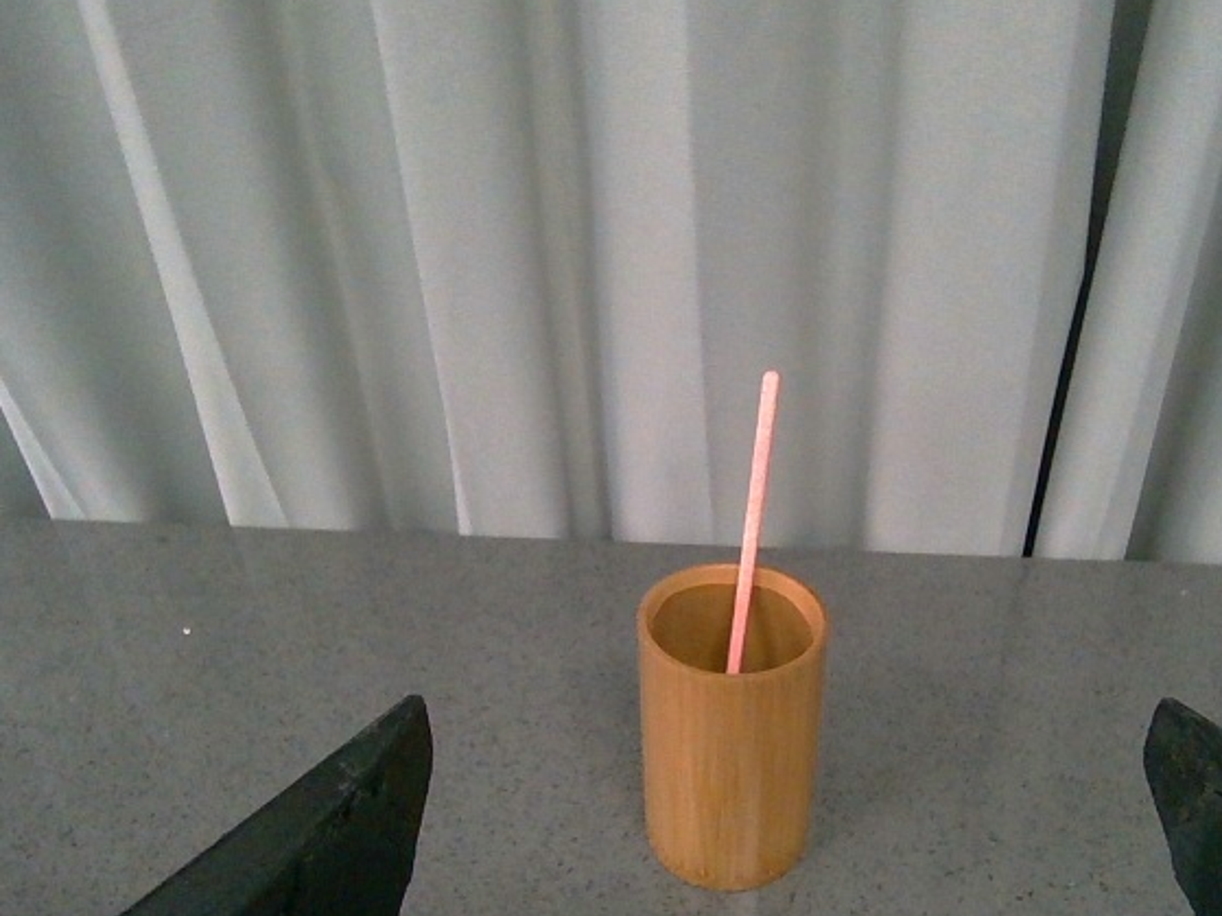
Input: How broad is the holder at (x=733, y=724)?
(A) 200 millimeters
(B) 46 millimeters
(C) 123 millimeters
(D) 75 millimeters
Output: (D) 75 millimeters
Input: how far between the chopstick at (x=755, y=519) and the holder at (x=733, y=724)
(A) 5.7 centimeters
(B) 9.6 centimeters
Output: (B) 9.6 centimeters
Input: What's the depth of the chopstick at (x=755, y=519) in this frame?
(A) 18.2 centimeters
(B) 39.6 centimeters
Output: (B) 39.6 centimeters
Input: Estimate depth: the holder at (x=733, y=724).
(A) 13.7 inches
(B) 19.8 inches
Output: (A) 13.7 inches
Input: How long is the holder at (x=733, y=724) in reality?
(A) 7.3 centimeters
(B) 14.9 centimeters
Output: (B) 14.9 centimeters
